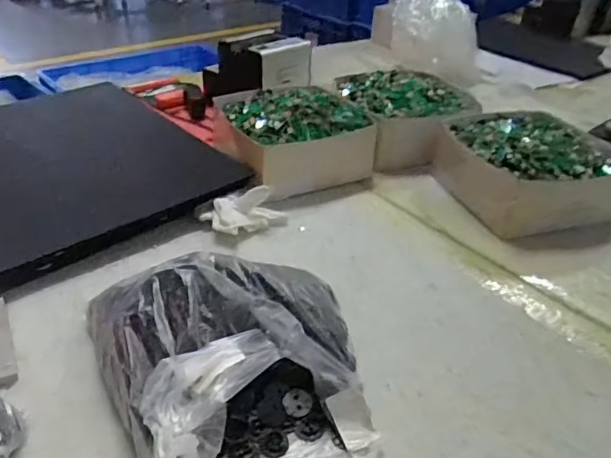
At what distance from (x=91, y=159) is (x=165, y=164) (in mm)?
103

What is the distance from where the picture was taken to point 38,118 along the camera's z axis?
0.819 m

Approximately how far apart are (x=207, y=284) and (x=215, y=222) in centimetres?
21.9

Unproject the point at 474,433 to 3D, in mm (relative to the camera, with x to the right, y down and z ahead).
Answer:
(155, 188, 510)

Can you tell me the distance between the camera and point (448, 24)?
3.848 feet

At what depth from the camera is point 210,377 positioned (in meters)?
0.432

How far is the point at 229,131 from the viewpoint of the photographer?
0.858m

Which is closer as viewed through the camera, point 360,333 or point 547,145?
point 360,333

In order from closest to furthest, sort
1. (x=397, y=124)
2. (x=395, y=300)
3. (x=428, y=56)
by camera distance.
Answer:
(x=395, y=300) < (x=397, y=124) < (x=428, y=56)

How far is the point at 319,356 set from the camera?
0.494m

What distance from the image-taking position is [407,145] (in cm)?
87.3

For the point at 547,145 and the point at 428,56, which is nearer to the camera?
the point at 547,145

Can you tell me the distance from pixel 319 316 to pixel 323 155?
1.145 feet

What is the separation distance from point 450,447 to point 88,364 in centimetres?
35.2

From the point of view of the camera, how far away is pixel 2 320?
0.573 metres

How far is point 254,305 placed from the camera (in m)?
0.505

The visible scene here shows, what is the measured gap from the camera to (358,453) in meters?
0.473

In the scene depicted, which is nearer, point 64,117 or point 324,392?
point 324,392

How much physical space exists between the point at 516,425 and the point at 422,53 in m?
0.920

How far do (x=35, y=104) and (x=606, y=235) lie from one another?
2.778 ft

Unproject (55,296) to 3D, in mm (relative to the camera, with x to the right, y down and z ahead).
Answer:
(-280, 76, 607)

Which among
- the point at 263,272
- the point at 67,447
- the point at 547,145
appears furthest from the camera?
the point at 547,145

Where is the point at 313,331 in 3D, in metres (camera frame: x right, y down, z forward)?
(0.008, 0.096, 0.513)
